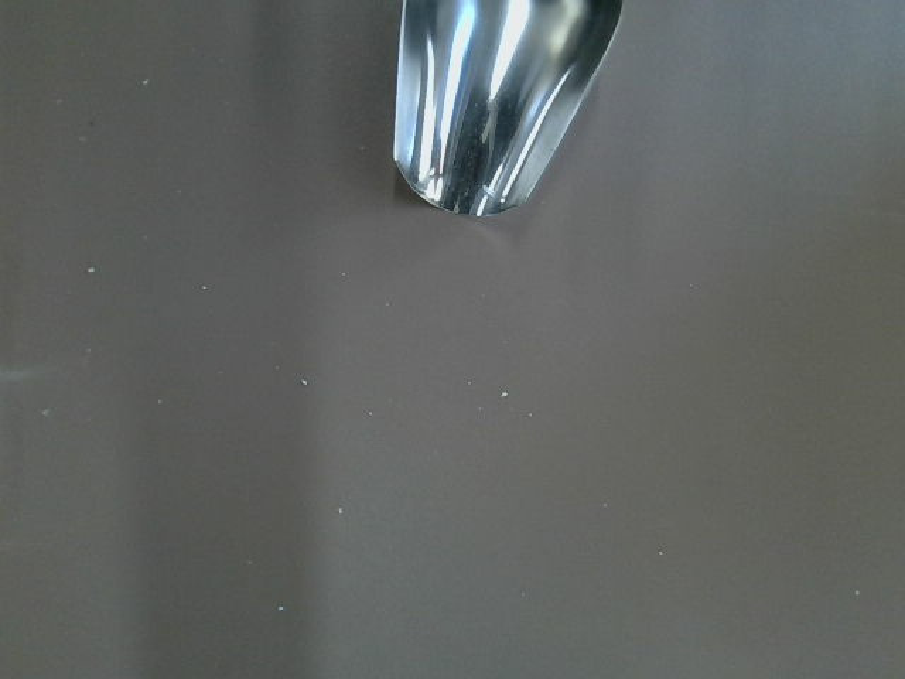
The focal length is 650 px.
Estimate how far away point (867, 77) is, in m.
0.342
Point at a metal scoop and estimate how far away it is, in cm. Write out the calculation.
Location: (495, 71)
Edges: (396, 108), (577, 108)
Span in pixels = 577 − 396 = 181 px
Physical span ≈ 8.5 cm
Distance from the camera = focal length × physical span / span in pixels = 650 × 8.5 / 181 = 30.5 cm
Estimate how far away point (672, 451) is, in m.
0.347
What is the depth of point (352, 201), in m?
0.329
